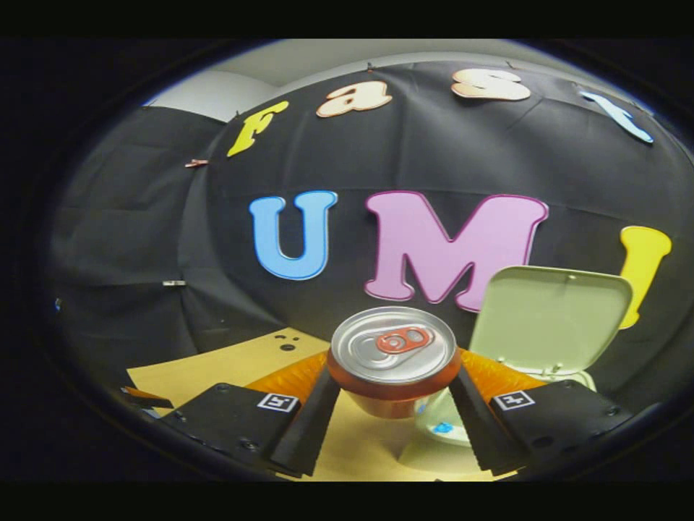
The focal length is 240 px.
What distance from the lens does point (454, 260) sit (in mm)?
421

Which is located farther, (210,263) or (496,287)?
(210,263)

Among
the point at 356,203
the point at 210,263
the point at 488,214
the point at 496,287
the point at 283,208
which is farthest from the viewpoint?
the point at 210,263

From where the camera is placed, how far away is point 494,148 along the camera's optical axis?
329mm

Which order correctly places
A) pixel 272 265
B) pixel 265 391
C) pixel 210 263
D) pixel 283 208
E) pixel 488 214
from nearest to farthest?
pixel 265 391, pixel 488 214, pixel 283 208, pixel 272 265, pixel 210 263

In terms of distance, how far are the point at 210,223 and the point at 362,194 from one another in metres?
0.60

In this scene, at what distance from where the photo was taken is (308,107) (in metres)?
0.55

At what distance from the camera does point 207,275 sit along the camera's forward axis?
0.82 meters

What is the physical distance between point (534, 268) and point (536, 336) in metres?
0.11

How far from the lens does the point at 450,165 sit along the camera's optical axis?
0.39 meters

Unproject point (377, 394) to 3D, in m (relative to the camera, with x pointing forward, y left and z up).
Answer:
(0.087, -0.011, -0.069)

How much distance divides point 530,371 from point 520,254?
25.0 cm

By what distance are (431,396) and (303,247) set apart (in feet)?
1.88

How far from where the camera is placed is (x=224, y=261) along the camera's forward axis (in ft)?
2.56

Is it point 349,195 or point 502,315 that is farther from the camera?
point 349,195

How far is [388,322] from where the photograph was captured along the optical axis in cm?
11.3

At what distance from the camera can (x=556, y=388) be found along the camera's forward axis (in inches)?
1.91

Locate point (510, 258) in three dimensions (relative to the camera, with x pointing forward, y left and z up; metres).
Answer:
(0.353, -0.309, 0.006)

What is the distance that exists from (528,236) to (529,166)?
16.1 centimetres

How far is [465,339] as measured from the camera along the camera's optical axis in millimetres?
462

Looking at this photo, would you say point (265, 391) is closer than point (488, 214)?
Yes

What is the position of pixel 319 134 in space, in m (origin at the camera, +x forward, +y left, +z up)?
(0.539, 0.094, 0.388)

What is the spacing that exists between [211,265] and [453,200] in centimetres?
87.0
